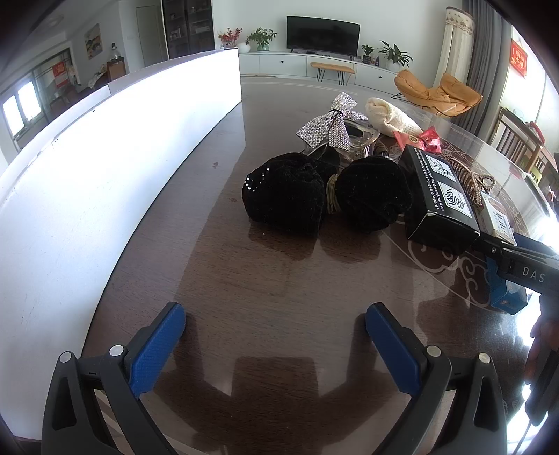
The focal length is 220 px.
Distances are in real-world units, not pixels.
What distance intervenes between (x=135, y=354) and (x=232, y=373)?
0.055m

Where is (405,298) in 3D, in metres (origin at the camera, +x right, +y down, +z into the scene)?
(0.085, 0.037, 0.116)

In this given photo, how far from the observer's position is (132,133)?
11.6 centimetres

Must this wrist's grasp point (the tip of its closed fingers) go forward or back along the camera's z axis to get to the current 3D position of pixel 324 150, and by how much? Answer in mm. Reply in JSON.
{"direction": "forward", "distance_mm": 23}

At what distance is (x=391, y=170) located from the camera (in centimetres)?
10.9

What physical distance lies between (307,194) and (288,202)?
0.038 ft

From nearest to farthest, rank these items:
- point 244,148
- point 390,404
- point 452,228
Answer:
point 390,404, point 452,228, point 244,148

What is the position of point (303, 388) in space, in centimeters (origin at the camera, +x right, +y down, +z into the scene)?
(1.6, 7.6, 9.1)

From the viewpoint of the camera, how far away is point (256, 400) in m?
0.087

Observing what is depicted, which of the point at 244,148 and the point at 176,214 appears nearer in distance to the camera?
the point at 176,214

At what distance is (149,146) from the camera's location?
141 millimetres

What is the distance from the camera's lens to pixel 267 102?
0.314 metres

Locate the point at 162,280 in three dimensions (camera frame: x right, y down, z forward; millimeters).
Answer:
(-74, 27, 128)

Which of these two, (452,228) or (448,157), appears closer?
(452,228)

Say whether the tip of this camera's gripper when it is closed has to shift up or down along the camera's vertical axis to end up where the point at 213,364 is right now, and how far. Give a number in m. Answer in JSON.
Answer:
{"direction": "down", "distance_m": 0.032}

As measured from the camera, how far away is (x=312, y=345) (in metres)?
0.104

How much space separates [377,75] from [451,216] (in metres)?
2.764

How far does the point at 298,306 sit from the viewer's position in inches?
4.65

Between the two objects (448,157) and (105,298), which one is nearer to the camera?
(105,298)

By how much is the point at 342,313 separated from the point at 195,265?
97 millimetres

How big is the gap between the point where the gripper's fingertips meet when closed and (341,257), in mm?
51

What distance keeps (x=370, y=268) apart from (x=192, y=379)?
0.128m

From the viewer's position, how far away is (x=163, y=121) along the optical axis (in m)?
0.146

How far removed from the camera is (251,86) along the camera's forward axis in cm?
39.4

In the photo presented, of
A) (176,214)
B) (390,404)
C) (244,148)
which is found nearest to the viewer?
(390,404)

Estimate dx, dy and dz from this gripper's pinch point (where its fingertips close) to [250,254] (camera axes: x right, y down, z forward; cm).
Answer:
(-1.5, -2.6, 0.9)

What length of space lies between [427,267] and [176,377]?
0.591 feet
